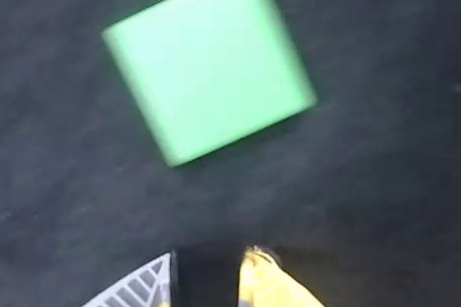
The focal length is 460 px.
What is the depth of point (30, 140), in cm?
11.8
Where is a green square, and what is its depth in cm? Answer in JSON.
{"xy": [210, 63], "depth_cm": 10.4}
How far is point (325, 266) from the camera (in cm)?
12.6
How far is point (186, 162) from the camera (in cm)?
12.0
